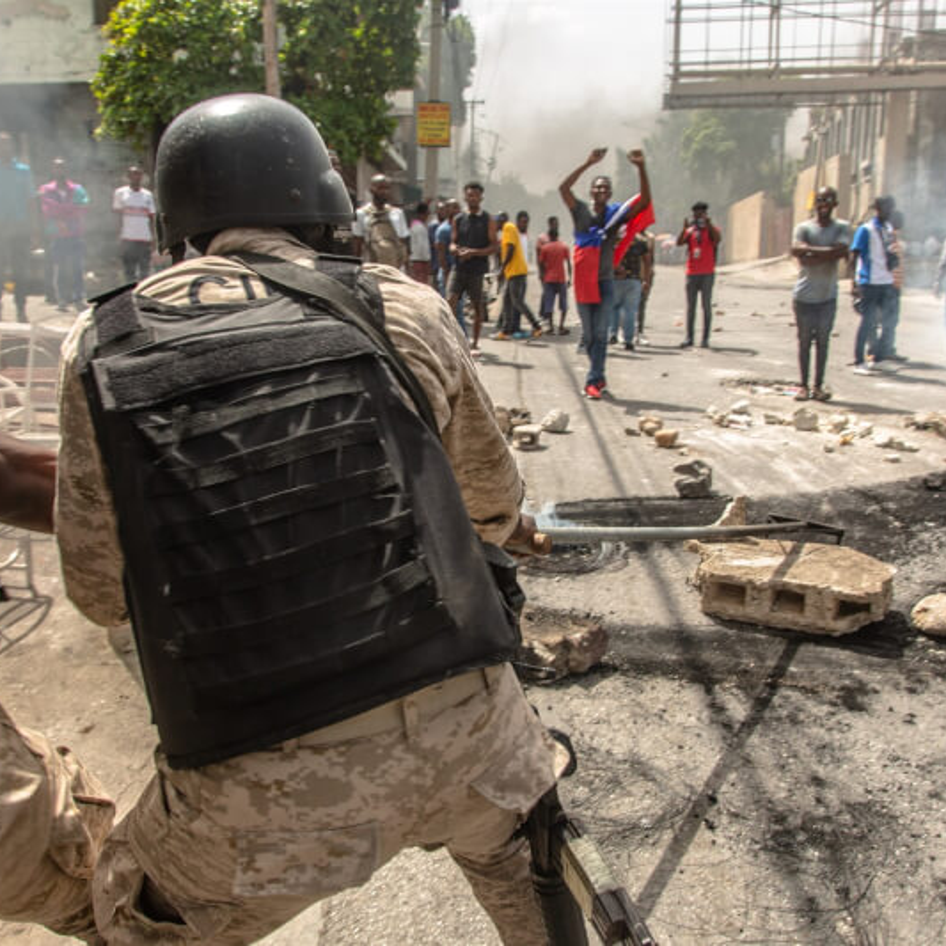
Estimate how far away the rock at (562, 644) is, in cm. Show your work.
Edges: (521, 644), (608, 644)
Real size ≈ 30.2 cm
Size in the image = 608 - 521 = 87 px
Focal length ≈ 950 px
Depth = focal length · real size / size in the image = 950 · 30.2 / 87 = 329.8 cm
